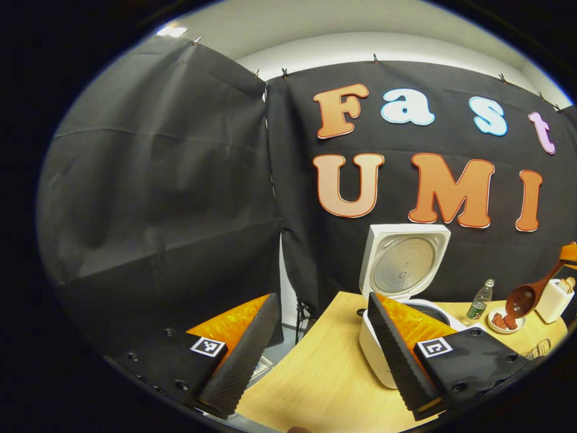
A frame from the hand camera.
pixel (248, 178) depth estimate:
86.0 centimetres
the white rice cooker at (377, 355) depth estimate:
28.5 centimetres
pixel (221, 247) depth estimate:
69.0 centimetres
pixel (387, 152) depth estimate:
64.3 centimetres
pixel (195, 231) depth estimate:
60.9 centimetres
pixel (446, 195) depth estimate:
52.9 centimetres
